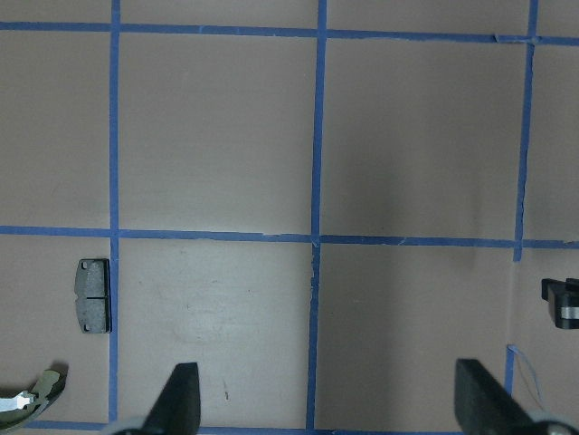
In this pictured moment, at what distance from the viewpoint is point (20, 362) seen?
506 millimetres

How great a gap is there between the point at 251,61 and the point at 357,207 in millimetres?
212

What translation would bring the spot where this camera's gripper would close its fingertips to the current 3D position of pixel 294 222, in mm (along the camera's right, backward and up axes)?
(-9, -339, 54)

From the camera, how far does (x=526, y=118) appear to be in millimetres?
493

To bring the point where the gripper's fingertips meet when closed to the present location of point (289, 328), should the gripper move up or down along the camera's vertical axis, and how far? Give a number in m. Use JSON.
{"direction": "down", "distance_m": 0.074}

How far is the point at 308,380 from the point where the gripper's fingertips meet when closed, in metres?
0.375

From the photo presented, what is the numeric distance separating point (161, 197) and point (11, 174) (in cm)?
17.9

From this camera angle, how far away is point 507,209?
0.499 meters

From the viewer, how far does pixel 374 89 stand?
0.491m

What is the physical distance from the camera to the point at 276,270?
0.502 meters

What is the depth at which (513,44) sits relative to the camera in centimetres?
48.8

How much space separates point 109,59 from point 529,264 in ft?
1.809

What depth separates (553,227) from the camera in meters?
0.500

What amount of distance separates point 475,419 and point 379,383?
1.343 feet

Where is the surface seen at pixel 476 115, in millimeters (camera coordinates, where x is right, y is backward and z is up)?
(217, -493, 122)

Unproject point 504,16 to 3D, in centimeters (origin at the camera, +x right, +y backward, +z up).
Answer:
(24.7, -48.6, 23.5)

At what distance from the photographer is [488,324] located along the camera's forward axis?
0.506m

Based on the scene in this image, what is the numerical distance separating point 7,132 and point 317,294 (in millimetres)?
413

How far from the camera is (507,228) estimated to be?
1.641ft

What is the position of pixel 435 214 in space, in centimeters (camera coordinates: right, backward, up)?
(17.1, -49.9, 0.6)

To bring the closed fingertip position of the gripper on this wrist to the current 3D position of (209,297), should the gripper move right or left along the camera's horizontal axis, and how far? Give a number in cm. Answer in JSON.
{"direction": "left", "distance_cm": 11.1}

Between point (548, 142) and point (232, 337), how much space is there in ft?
1.448
